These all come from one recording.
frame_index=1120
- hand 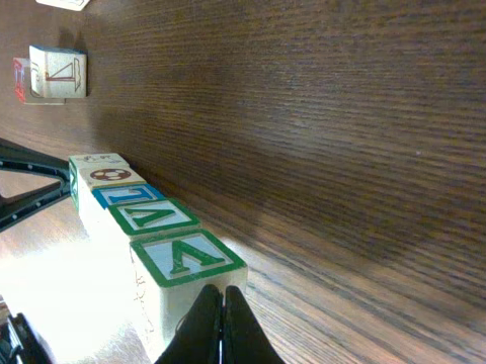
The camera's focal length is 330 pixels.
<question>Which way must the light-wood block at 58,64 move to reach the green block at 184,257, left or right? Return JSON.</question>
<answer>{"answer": "right"}</answer>
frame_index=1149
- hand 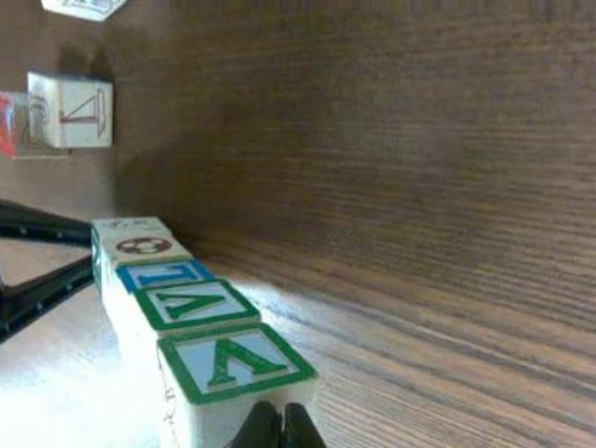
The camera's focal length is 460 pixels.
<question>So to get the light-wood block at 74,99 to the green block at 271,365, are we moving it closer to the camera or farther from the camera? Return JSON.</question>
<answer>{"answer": "closer"}</answer>
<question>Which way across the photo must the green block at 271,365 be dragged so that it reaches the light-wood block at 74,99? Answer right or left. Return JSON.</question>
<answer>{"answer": "left"}</answer>
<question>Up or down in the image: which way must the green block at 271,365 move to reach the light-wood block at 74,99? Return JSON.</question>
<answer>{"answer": "up"}</answer>
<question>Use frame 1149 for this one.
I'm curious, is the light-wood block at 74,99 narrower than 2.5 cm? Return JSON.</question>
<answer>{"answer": false}</answer>
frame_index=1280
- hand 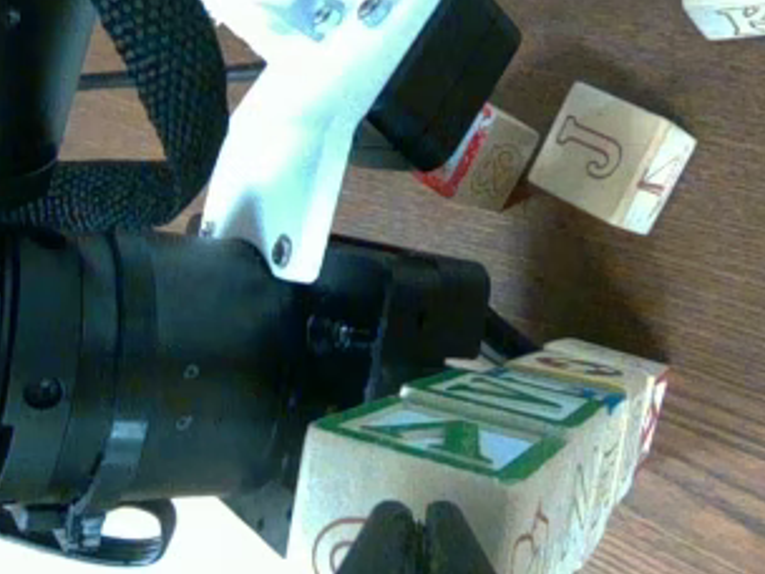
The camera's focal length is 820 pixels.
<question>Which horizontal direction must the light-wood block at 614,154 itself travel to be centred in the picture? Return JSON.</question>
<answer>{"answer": "left"}</answer>
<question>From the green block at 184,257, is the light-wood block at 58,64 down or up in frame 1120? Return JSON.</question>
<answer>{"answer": "up"}</answer>
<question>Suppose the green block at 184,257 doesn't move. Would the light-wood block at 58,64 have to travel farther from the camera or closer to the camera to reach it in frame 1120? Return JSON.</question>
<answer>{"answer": "closer"}</answer>
